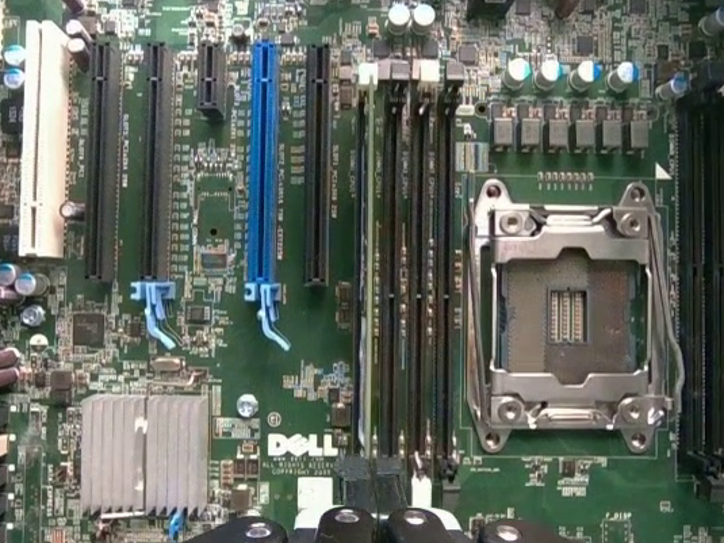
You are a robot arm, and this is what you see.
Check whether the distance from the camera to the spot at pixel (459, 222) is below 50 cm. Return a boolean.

True

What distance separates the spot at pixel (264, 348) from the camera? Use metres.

Approx. 0.202 m.

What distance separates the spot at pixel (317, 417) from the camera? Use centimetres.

Approx. 20.2 cm.

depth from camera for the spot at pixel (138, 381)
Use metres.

Approx. 0.200 m.

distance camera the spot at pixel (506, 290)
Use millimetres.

Approx. 203 mm.

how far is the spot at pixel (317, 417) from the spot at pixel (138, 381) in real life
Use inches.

Approx. 2.7 in.

